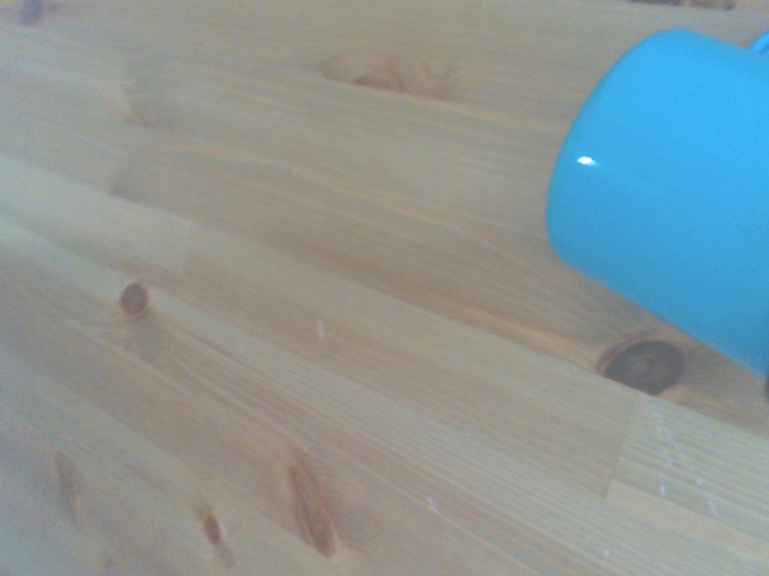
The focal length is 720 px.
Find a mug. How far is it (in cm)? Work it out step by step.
Pixel: (657, 198)
Edge pixels: (657, 34), (657, 315)
Span in pixels = 315 - 34 = 281 px
Real span ≈ 7.9 cm
Depth = focal length · real span / span in pixels = 720 · 7.9 / 281 = 20.2 cm
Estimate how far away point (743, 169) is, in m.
0.176
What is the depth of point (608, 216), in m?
0.201
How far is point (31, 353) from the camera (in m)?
0.518
